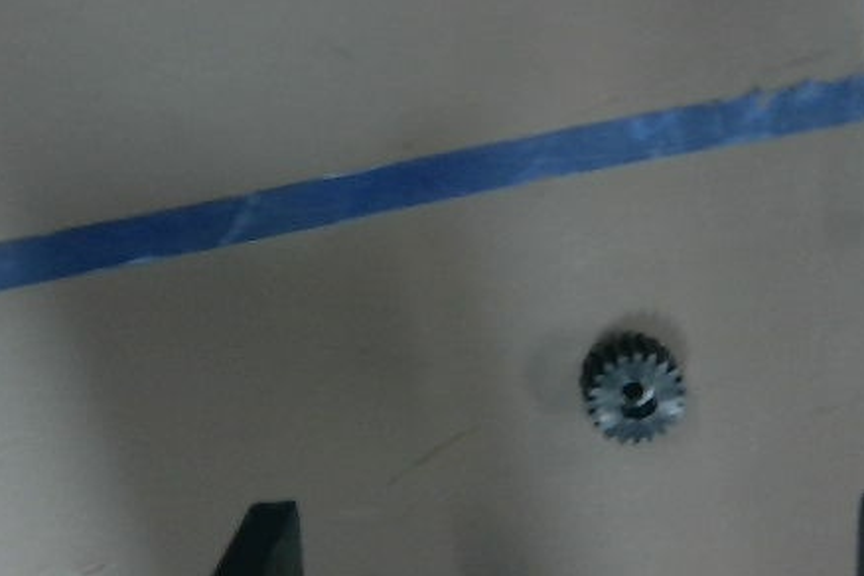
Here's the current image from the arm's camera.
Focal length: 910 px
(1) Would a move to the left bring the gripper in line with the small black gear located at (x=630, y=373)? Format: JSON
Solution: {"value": false}
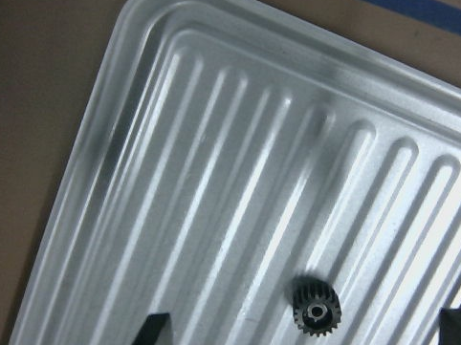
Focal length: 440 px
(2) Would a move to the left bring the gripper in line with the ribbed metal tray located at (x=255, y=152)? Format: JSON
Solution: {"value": true}
